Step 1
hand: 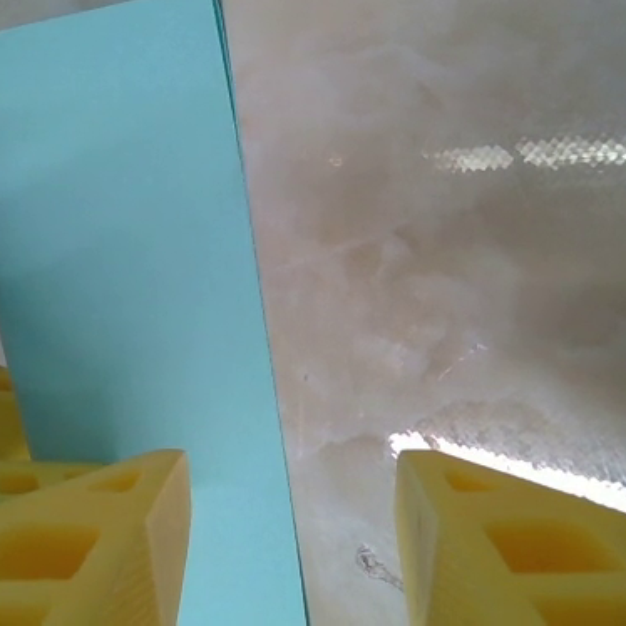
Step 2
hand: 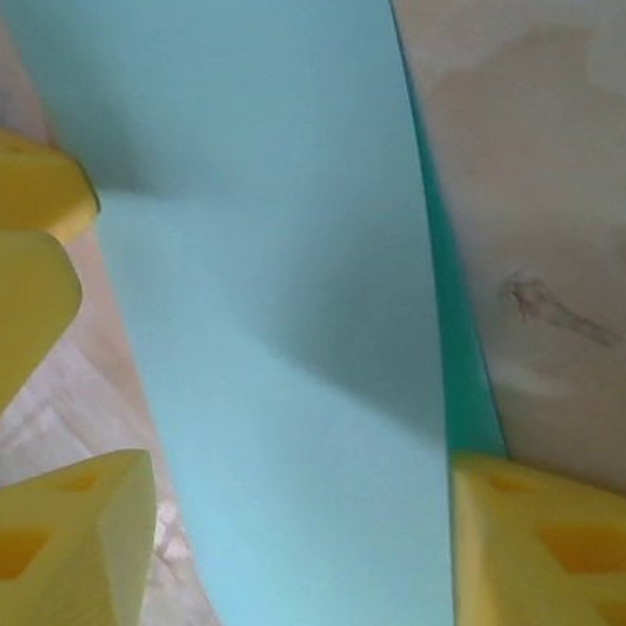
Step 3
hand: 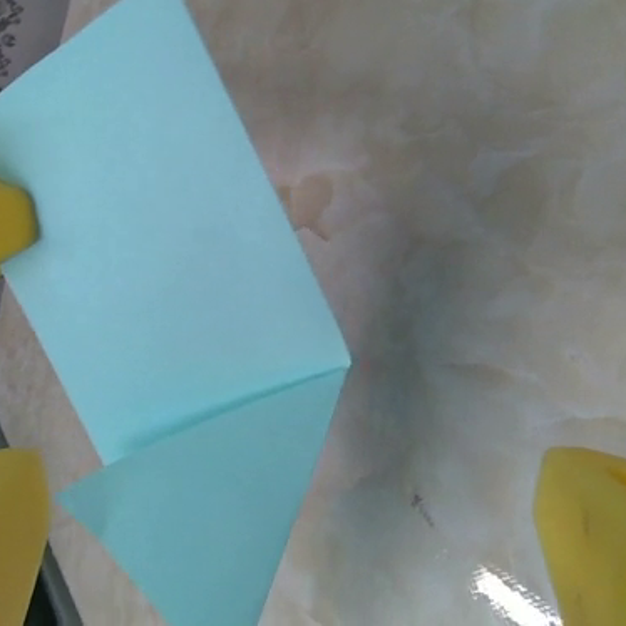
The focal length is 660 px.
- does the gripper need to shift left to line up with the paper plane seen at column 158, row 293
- yes
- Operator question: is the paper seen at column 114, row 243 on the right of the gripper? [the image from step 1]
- no
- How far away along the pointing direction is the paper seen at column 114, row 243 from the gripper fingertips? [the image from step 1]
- approx. 7.3 centimetres
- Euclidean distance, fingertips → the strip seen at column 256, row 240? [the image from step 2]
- approx. 3.7 centimetres
